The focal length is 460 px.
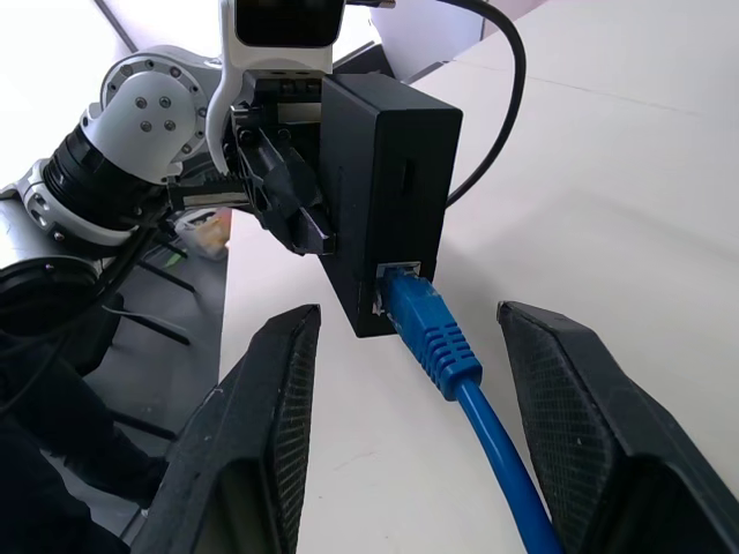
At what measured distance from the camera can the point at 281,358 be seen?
0.073 meters

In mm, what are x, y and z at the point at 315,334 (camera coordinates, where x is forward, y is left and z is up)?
(103, 11, -13)

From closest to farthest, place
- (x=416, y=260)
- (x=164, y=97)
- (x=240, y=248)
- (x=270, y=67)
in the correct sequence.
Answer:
(x=416, y=260), (x=270, y=67), (x=164, y=97), (x=240, y=248)

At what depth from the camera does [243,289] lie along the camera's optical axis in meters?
0.398

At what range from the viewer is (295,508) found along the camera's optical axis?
0.228ft

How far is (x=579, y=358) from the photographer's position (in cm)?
7.0

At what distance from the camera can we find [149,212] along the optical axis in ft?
0.877

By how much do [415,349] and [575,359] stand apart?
0.046 metres

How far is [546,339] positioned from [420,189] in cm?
5.0

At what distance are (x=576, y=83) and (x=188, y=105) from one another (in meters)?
0.348

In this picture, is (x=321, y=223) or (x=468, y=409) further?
(x=321, y=223)

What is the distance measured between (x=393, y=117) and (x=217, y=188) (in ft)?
0.414

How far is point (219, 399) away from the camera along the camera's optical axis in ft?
0.221

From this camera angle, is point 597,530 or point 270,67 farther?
point 270,67

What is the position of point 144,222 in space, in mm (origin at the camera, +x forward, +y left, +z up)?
(268, 129, 32)

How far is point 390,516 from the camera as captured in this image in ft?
0.641

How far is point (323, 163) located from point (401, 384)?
14.7cm

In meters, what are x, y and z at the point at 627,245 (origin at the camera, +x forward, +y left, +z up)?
(0.246, -0.144, 0.017)

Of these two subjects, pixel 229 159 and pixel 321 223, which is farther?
pixel 229 159

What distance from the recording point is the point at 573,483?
0.216 feet

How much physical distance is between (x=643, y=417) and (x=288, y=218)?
108 millimetres

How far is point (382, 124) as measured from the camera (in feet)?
0.330

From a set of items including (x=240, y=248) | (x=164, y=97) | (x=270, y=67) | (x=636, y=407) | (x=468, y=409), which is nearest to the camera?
(x=636, y=407)
